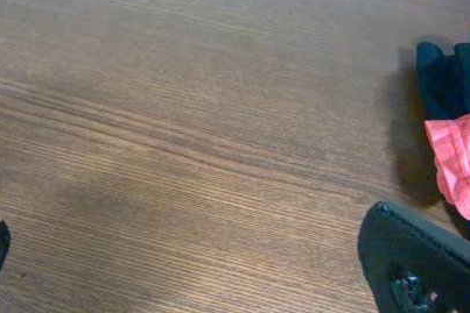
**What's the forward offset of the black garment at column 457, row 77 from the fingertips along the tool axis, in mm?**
about 250 mm

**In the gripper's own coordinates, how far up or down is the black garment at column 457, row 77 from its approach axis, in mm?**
down 24 mm

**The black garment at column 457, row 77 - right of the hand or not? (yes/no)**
yes

